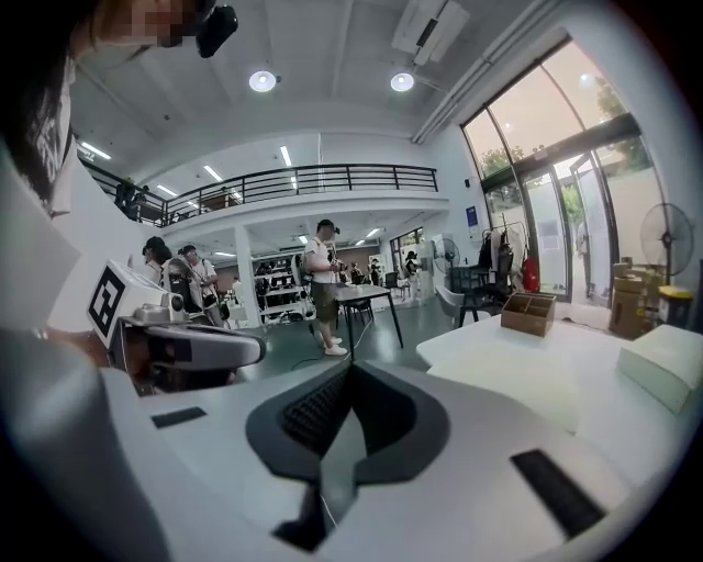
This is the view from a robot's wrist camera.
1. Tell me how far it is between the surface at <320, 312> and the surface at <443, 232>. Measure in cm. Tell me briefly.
The 3D distance between the surface at <320, 312> and the surface at <443, 232> comes to 421.1 cm.
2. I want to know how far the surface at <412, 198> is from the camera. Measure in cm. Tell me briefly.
Looking through the camera, the surface at <412, 198> is about 367.3 cm away.
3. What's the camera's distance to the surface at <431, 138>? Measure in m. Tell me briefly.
The range from the camera to the surface at <431, 138> is 3.727 m.
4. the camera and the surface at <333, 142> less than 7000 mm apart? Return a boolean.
true
